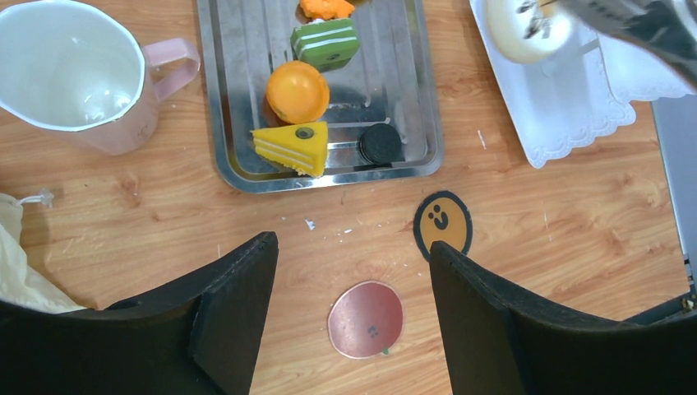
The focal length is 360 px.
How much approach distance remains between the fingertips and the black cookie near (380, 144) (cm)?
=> About 21.9 centimeters, forward only.
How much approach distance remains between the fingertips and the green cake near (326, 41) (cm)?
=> About 27.6 centimeters, forward only.
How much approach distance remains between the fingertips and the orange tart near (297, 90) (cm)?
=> About 22.0 centimeters, forward only.
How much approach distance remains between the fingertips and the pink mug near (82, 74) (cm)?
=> About 17.2 centimeters, forward only.
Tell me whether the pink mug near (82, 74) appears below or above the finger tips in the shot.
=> In the shot, the pink mug near (82, 74) is above the finger tips.
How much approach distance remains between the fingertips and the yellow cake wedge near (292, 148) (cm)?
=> About 16.6 centimeters, forward only.
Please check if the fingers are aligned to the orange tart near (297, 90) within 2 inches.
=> no
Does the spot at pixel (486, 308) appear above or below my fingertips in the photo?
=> In the photo, the spot at pixel (486, 308) is below the fingertips.
